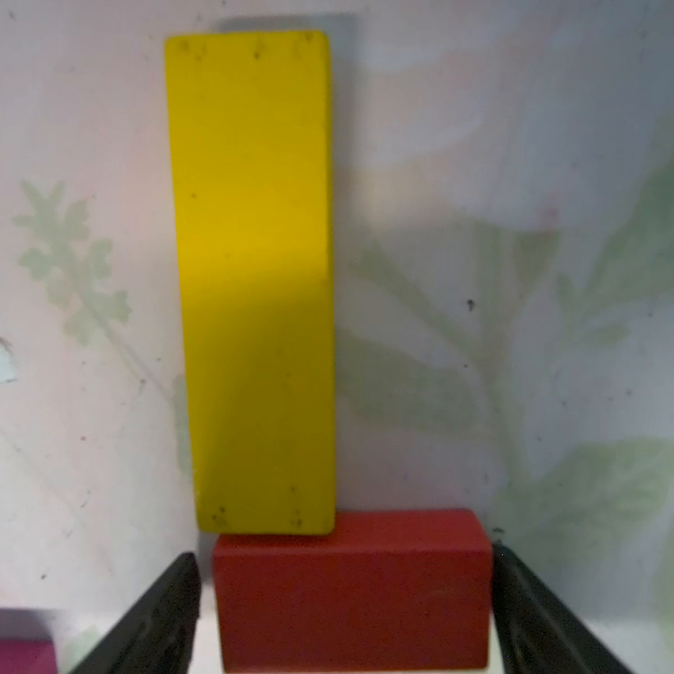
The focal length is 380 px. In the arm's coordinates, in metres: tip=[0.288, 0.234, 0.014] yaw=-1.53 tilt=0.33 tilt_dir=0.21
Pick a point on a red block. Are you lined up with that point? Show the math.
Red block: at (351, 588)
Going straight down, the gripper lands at: (332, 561)
Error right in the image ~ 0.005 m
Error up in the image ~ 0.006 m, ignoring height (the point only appears below the landing spot because of the viewpoint)
Image right, in the arm's axes = (cos(yaw), sin(yaw)) = (cos(-1.53), sin(-1.53)) = (0.041, -0.999)
Image up, in the arm's axes = (-sin(yaw), cos(yaw)) = (0.999, 0.041)
Move = error right * image right + error up * image up = 0.005 * (0.041, -0.999) + 0.006 * (0.999, 0.041) = (0.006, -0.005) m
New position = tip + move = (0.288, 0.234) + (0.006, -0.005) = (0.294, 0.229) m
Distance to move = sqrt(0.006**2 + (-0.005)**2) = 0.008 m
Lined up (within 0.02 m)? 0.008 < 0.02, so yes
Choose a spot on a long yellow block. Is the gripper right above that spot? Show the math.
Long yellow block: at (253, 279)
Going straight down, the gripper lands at: (332, 561)
Error right in the image ~ -0.014 m
Error up in the image ~ 0.065 m
Image right, in the arm's axes = (cos(yaw), sin(yaw)) = (cos(-1.53), sin(-1.53)) = (0.041, -0.999)
Image up, in the arm's axes = (-sin(yaw), cos(yaw)) = (0.999, 0.041)
Move = error right * image right + error up * image up = -0.014 * (0.041, -0.999) + 0.065 * (0.999, 0.041) = (0.064, 0.017) m
New position = tip + move = (0.288, 0.234) + (0.064, 0.017) = (0.352, 0.251) m
Distance to move = sqrt(0.064**2 + 0.017**2) = 0.066 m
Lined up (within 0.02 m)? 0.066 >= 0.02, so no
